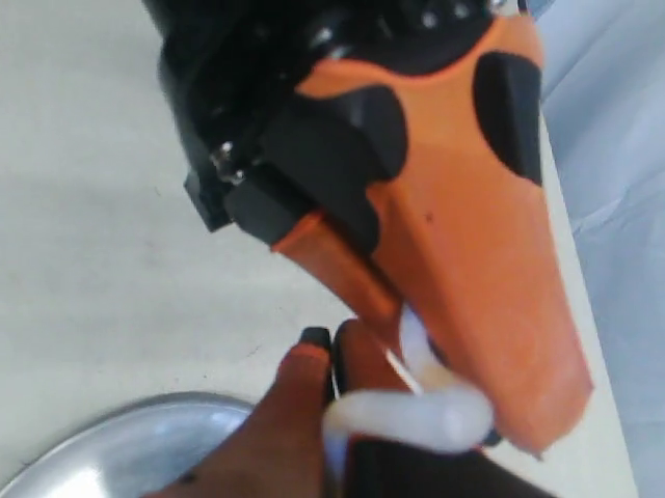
[request] Looking at this photo, what's the depth of the plate seen at [136, 447] (cm)? Round it. Don't use digits.
[reply] thirty-one centimetres
[request] Pixel [579, 128] or pixel [101, 273]: which one is farther away from the camera?
[reply] pixel [579, 128]
[request] Guess how far pixel [364, 415] is from the lens. In cm, please. Round it. Don't use digits.
[reply] eight centimetres
[request] Pixel [174, 320] or pixel [207, 464], farther from camera?
[reply] pixel [174, 320]
[request] Of pixel [662, 222] and pixel [92, 17], which has the smaller depth?
[reply] pixel [92, 17]
[request] Quick check: how far is the plate seen at [136, 447] from pixel [92, 17] (cm)? Round it. Don't use digits.
[reply] thirty-one centimetres
